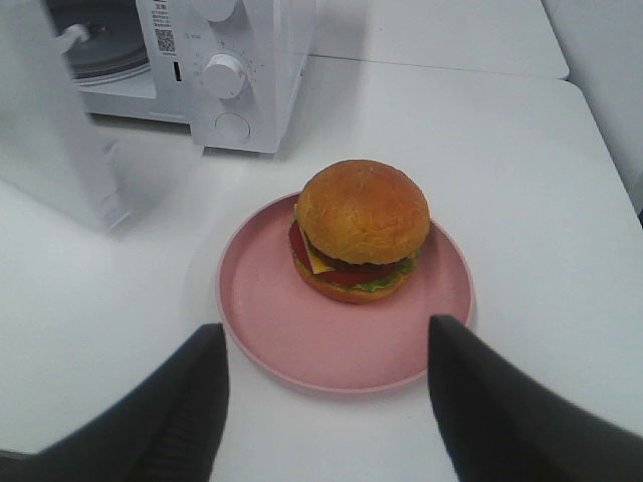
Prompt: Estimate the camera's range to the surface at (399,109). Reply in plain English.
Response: 63.2 cm.

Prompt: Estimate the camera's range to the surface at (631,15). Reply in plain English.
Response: 60.0 cm.

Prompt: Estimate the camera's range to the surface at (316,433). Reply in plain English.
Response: 35.3 cm.

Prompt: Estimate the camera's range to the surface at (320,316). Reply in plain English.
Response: 41.1 cm.

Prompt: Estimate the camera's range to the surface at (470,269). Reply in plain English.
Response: 46.0 cm.

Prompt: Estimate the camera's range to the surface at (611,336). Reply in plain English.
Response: 41.8 cm.

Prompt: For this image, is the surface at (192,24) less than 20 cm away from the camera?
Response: No.

